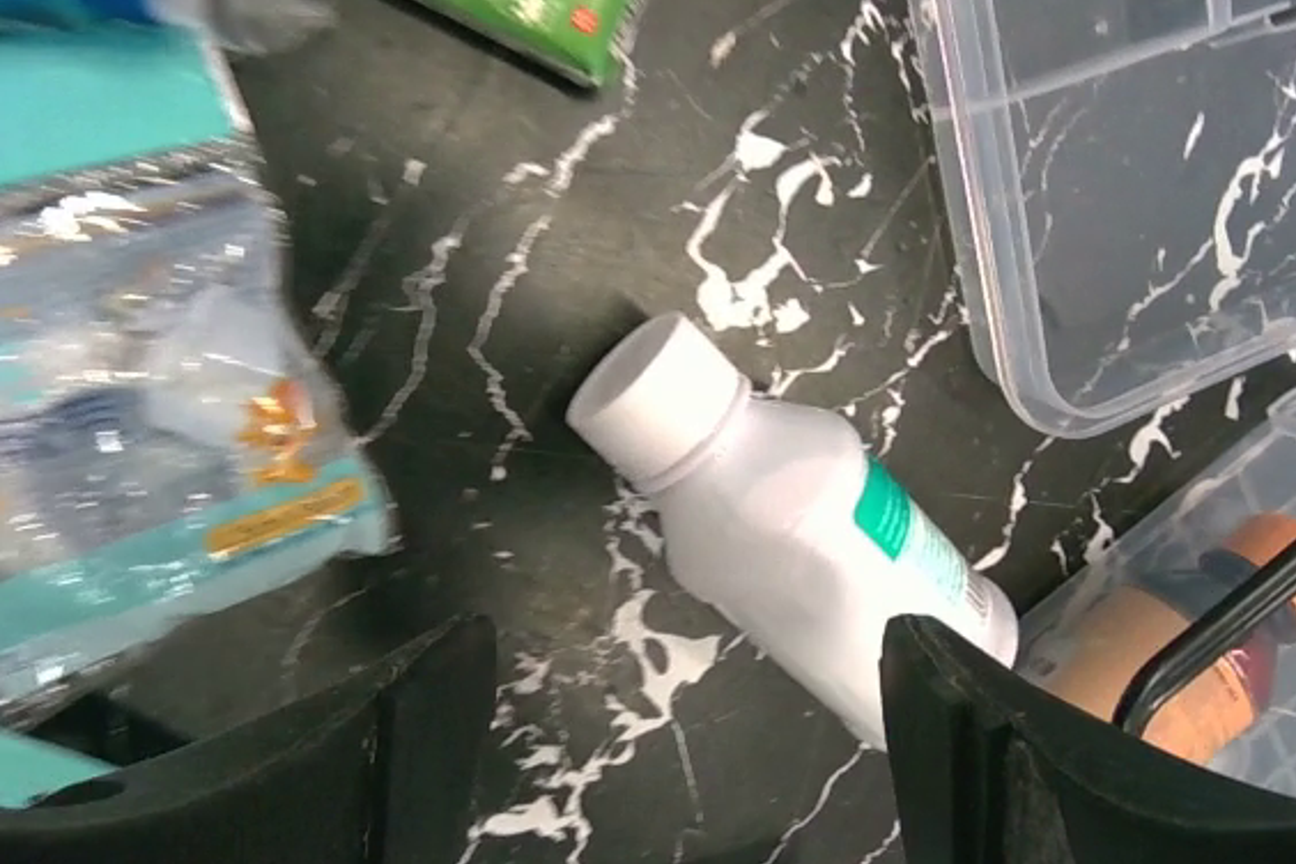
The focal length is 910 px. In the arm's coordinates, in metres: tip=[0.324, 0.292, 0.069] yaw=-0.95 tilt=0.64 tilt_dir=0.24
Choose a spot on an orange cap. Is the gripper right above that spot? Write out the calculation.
Orange cap: pixel (1269, 531)
Going straight down, the gripper lands at: (629, 537)
Gap right in the picture ≈ 0.155 m
Gap up in the picture ≈ -0.005 m
Picture right, in the arm's axes = (cos(yaw), sin(yaw)) = (cos(-0.95), sin(-0.95)) = (0.582, -0.813)
Picture up, in the arm's axes = (-sin(yaw), cos(yaw)) = (0.813, 0.582)
Move = gap right × picture right + gap up × picture up = 0.155 × (0.582, -0.813) + (-0.005) × (0.813, 0.582) = (0.086, -0.129) m
Goal = tip + move = (0.324, 0.292) + (0.086, -0.129) = (0.410, 0.163) m
Distance to move = √(0.086² + (-0.129)²) = 0.155 m
Lined up (within 0.02 m)? 0.155 ≥ 0.02, so no
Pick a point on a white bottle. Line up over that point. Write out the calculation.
White bottle: pixel (789, 529)
Going straight down, the gripper lands at: (629, 537)
Gap right in the picture ≈ 0.021 m
Gap up in the picture ≈ 0.012 m
Picture right, in the arm's axes = (cos(yaw), sin(yaw)) = (cos(-0.95), sin(-0.95)) = (0.582, -0.813)
Picture up, in the arm's axes = (-sin(yaw), cos(yaw)) = (0.813, 0.582)
Move = gap right × picture right + gap up × picture up = 0.021 × (0.582, -0.813) + 0.012 × (0.813, 0.582) = (0.022, -0.010) m
Goal = tip + move = (0.324, 0.292) + (0.022, -0.010) = (0.346, 0.282) m
Distance to move = √(0.022² + (-0.010)²) = 0.024 m
Lined up before moving (within 0.02 m)? 0.024 ≥ 0.02, so no
